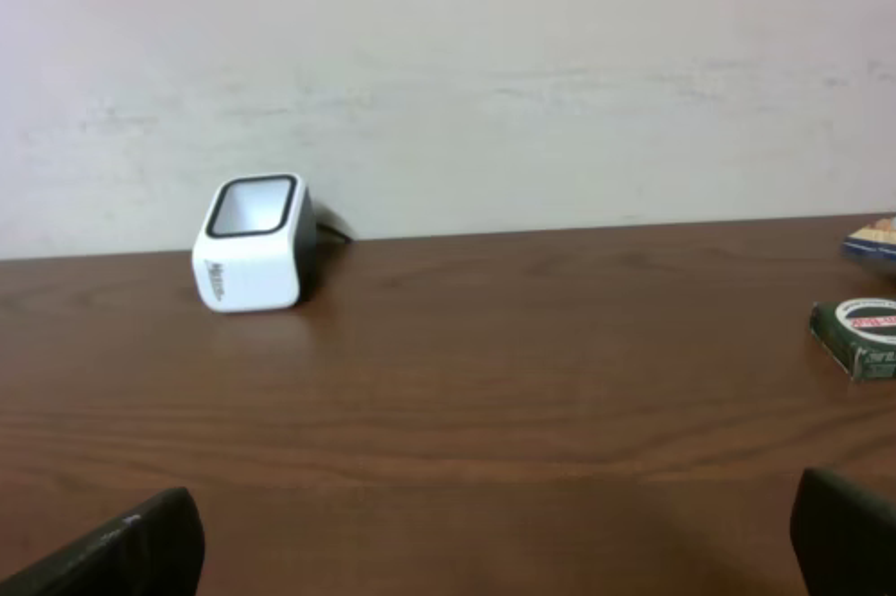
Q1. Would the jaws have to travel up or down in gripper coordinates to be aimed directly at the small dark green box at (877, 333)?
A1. Down.

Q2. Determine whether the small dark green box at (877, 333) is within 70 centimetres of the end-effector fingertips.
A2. Yes.

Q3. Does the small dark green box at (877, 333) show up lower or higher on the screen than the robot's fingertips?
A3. Higher.

